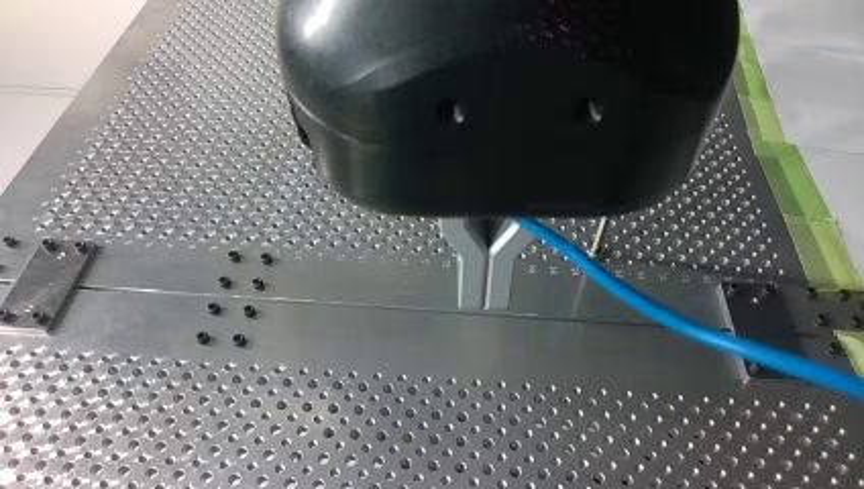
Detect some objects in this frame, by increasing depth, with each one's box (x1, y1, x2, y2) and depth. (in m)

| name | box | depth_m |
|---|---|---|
| metal bracket plate | [0, 238, 98, 332] | 0.534 |
| green tape | [734, 14, 862, 289] | 0.606 |

